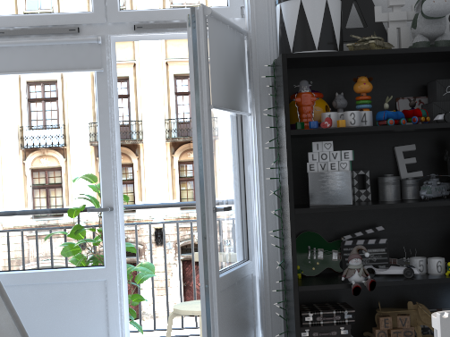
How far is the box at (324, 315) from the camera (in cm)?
326.4
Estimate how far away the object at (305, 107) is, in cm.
317.6
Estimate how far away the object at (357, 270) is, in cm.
308.0
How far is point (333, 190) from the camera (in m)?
3.13
